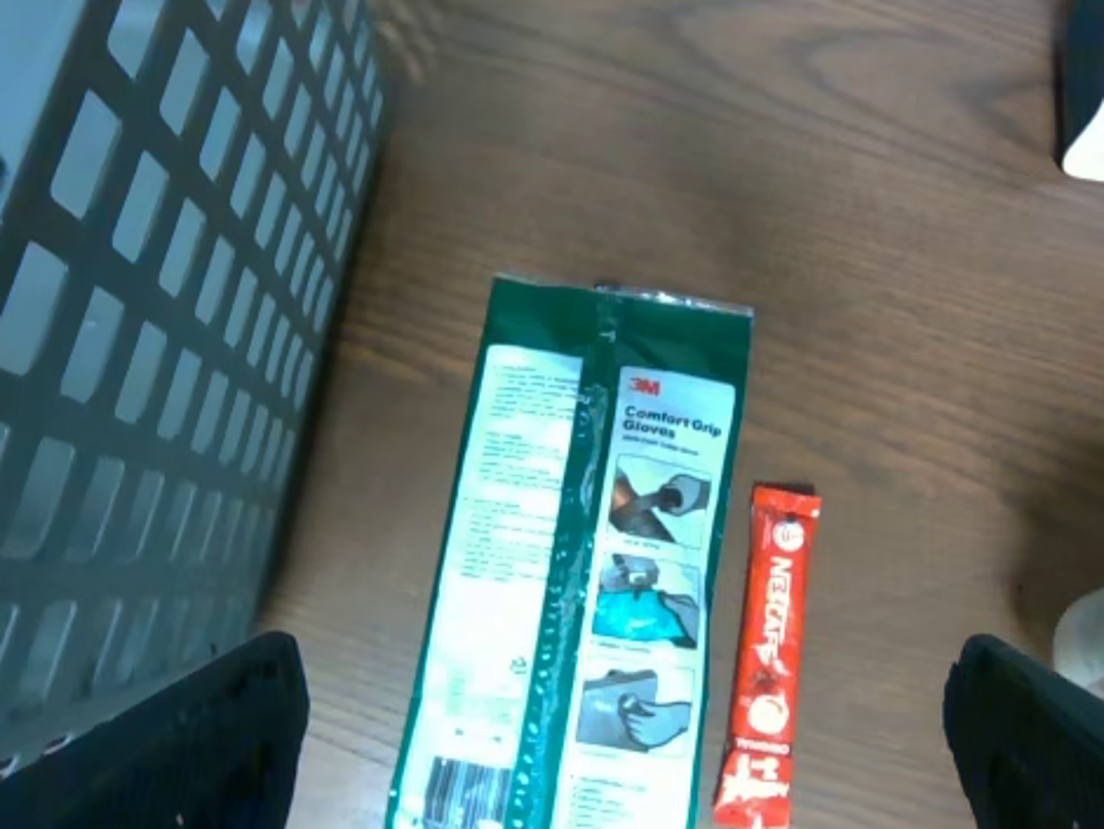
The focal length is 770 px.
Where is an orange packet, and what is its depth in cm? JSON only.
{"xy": [764, 621], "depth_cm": 36.3}
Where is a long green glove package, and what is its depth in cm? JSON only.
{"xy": [555, 719], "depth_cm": 34.2}
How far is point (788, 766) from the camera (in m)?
0.35
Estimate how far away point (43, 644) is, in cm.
17.8
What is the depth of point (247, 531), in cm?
30.3
